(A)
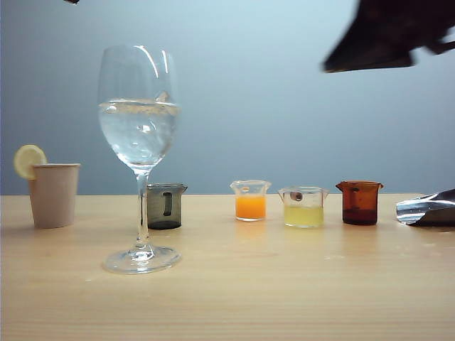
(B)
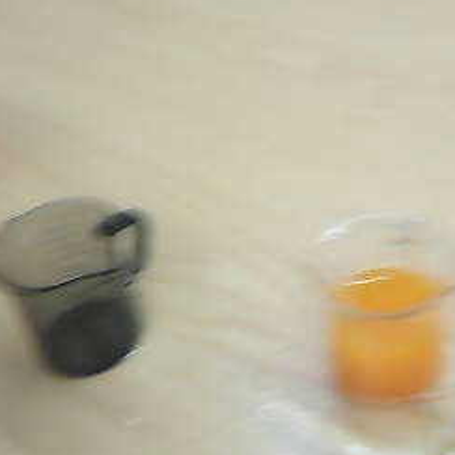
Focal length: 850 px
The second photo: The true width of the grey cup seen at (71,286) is 5.9 centimeters.
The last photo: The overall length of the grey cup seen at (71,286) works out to 8.2 centimeters.
